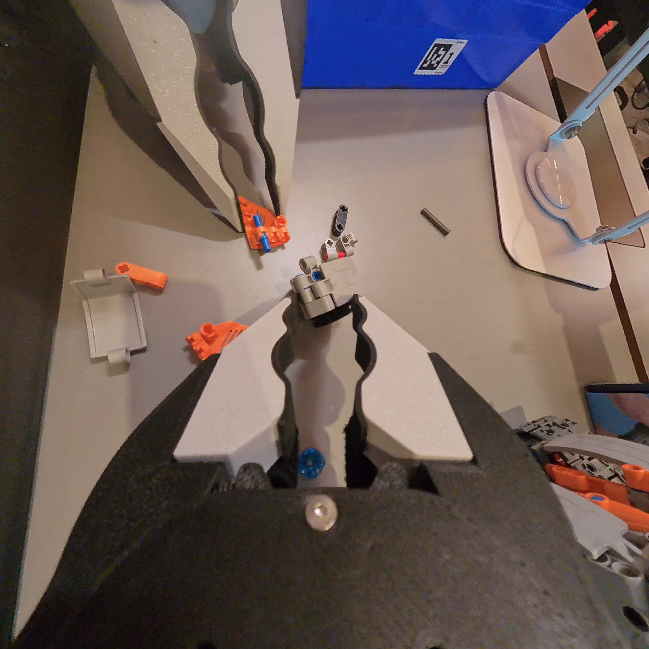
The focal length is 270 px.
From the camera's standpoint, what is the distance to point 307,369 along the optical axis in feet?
0.57

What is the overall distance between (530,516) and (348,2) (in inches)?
10.63

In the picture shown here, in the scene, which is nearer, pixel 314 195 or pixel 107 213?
pixel 107 213

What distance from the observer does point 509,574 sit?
0.140 ft

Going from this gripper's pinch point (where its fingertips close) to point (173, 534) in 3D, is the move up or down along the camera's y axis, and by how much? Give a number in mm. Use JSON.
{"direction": "down", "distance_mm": 51}

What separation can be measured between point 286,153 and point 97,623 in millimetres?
184

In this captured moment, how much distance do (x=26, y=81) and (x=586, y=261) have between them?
1.563 ft

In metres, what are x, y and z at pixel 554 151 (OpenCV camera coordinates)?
(0.273, -0.205, 0.323)

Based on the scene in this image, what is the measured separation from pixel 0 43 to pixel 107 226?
0.317 feet

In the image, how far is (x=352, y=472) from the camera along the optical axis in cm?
17.0

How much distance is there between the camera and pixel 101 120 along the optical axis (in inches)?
6.50

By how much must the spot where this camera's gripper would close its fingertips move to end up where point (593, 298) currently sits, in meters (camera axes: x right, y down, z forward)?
(0.294, -0.014, 0.146)

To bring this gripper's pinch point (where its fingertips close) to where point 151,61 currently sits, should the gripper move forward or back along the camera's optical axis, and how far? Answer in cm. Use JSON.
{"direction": "back", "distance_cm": 3.7}

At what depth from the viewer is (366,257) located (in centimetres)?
21.0

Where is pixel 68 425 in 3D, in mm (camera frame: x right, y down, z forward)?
(-122, 48, 130)

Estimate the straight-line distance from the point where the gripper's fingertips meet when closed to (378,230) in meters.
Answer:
0.10

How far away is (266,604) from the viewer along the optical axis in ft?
0.13

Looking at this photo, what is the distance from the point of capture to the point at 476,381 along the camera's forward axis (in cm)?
21.9

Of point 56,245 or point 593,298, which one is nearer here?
point 56,245

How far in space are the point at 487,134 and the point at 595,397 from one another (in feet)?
0.95

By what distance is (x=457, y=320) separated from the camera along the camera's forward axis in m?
0.23

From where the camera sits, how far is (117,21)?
10.6cm

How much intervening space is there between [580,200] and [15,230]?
49.9 cm

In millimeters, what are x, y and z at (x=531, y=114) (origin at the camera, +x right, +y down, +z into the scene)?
(252, -256, 332)

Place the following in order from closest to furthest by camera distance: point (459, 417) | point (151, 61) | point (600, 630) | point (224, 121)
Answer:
1. point (600, 630)
2. point (459, 417)
3. point (151, 61)
4. point (224, 121)

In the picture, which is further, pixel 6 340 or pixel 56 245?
pixel 56 245

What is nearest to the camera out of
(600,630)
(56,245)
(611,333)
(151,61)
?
(600,630)
